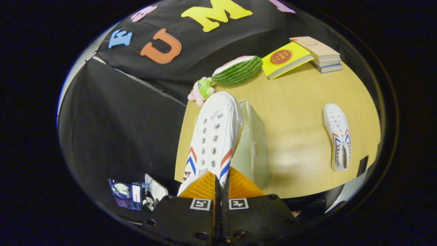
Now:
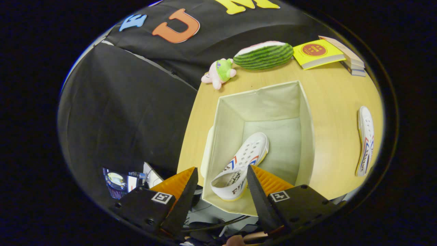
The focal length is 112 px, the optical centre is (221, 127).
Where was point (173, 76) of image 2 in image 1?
[164, 94]
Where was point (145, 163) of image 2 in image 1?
[146, 174]
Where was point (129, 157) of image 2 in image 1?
[131, 169]
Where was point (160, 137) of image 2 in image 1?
[157, 150]
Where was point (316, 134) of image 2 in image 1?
[280, 136]
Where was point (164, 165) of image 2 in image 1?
[163, 175]
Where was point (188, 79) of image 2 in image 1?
[177, 96]
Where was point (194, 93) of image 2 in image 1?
[184, 109]
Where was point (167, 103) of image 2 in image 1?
[161, 119]
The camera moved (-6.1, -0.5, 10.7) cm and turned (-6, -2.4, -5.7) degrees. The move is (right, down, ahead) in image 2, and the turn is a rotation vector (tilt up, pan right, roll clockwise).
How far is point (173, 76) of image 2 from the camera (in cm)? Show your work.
Same point in image 1: (164, 94)
Lens distortion: too large to triangulate
Depth ~ 82.4 cm
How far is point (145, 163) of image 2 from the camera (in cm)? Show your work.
Same point in image 1: (146, 174)
Lens distortion: too large to triangulate
Depth ~ 78.9 cm
